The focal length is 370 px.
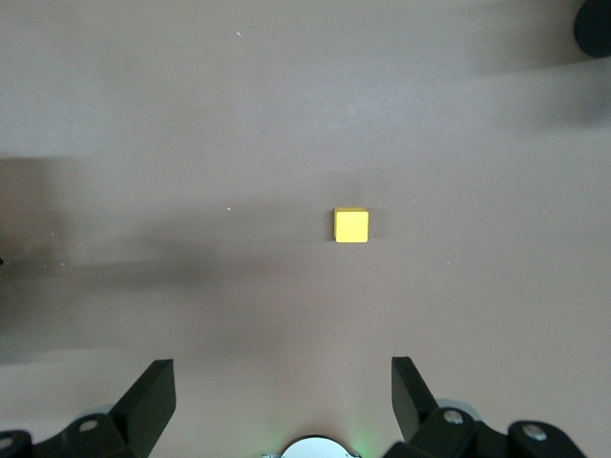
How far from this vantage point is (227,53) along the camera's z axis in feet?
1.881

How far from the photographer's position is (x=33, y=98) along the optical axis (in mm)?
588

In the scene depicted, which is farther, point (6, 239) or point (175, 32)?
point (6, 239)

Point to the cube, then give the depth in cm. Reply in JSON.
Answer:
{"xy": [350, 226], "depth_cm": 58.3}

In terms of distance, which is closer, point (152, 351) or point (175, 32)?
point (175, 32)

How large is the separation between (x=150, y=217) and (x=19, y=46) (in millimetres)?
325

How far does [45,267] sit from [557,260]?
90.4 centimetres

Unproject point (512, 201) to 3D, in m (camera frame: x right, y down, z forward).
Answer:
(0.345, -0.049, 0.620)

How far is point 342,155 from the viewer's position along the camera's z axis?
1.989 ft

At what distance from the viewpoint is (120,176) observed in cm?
61.5

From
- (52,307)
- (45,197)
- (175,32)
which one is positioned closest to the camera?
(175,32)

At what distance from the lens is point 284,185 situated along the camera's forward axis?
2.028ft

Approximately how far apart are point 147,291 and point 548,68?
0.763m

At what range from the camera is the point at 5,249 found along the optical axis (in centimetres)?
64.4

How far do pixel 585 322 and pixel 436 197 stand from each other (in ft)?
1.215

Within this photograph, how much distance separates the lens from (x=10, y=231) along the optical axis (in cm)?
63.7

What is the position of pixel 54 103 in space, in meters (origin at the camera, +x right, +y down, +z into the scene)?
(-0.408, -0.205, 0.590)

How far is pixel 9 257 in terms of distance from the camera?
2.124 ft
